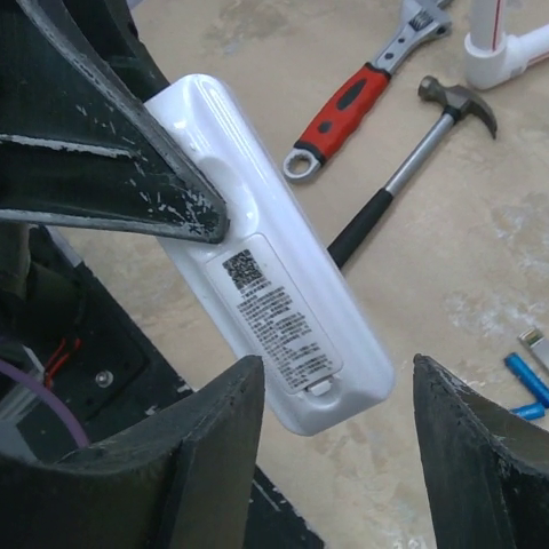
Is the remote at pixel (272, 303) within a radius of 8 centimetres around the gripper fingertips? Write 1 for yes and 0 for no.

1

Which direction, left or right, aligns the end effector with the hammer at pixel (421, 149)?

My answer: right.

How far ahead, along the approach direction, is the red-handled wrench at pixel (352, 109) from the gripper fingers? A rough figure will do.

33 centimetres from the fingertips.

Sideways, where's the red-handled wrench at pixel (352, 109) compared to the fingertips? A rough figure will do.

Around 1 centimetre to the right.

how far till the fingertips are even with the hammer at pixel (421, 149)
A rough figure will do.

28 centimetres.

